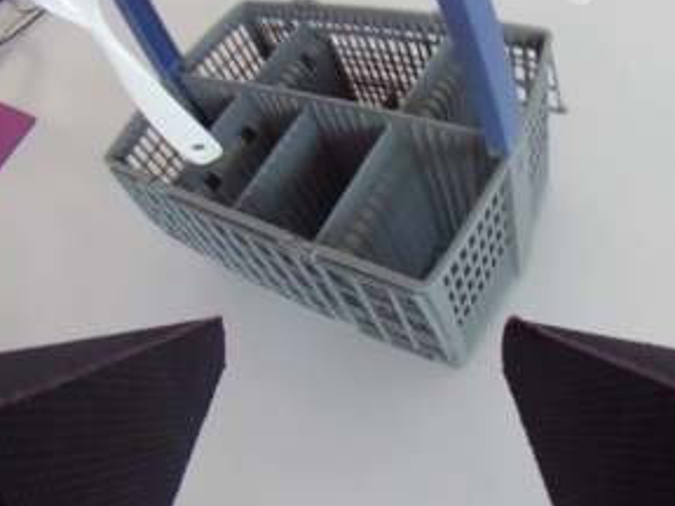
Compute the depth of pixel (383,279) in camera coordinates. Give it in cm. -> 20cm.
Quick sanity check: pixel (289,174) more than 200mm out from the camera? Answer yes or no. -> Yes.
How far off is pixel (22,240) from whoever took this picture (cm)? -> 49cm.
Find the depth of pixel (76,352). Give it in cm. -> 8cm.
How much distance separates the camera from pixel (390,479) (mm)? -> 270mm.
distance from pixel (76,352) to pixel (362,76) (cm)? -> 30cm.
